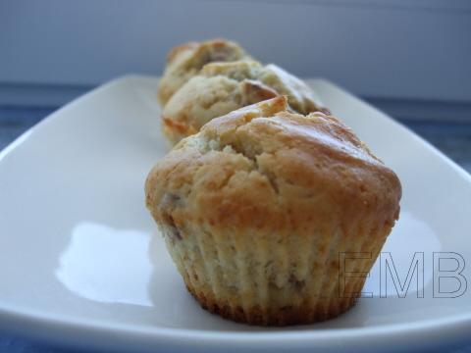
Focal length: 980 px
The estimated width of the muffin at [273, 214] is 7.0 centimetres.
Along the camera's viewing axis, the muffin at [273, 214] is 26.7 centimetres out.
